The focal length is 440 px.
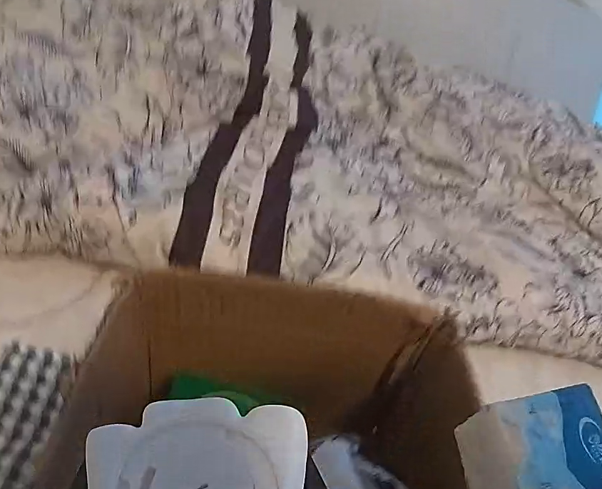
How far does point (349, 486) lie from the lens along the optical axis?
0.196 metres

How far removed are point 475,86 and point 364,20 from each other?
0.403 meters

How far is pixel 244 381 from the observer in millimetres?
317

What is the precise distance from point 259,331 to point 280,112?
1.504 feet

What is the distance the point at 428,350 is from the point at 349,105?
59.1 centimetres

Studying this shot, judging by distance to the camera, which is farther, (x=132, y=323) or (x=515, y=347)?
(x=515, y=347)

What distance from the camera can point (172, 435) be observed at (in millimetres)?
82

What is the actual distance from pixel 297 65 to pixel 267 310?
0.578 metres

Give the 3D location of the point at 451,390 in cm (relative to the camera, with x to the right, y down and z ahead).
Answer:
(10.2, 8.8, 26.6)

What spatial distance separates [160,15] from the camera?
0.621m

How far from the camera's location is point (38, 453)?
270mm

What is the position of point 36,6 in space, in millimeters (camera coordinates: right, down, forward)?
(-388, -426, 554)

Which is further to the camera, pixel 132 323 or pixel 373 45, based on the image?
pixel 373 45

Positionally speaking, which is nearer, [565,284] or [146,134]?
[565,284]

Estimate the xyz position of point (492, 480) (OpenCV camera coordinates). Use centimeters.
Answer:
(5.8, 6.1, 10.4)

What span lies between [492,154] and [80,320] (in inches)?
27.67

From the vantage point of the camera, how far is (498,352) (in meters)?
0.501

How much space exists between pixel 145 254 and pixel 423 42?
979 mm

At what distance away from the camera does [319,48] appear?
0.774 m

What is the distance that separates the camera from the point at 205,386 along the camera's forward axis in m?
0.280

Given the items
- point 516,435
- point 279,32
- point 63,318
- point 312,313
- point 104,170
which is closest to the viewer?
point 516,435

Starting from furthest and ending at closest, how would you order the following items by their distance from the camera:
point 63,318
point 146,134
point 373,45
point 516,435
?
point 373,45 → point 146,134 → point 63,318 → point 516,435

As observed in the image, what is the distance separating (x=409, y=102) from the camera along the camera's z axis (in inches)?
30.37
